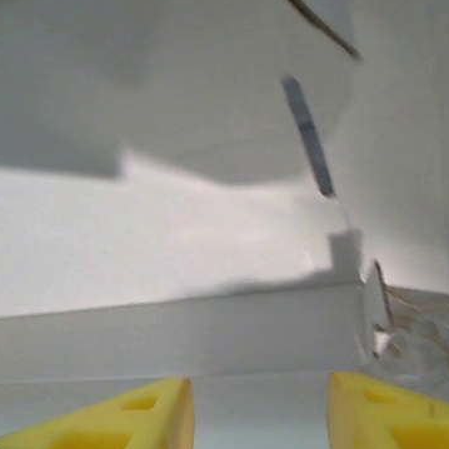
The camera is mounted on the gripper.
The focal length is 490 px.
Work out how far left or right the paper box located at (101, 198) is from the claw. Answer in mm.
48 to the left
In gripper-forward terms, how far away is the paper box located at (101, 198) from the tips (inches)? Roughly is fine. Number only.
3
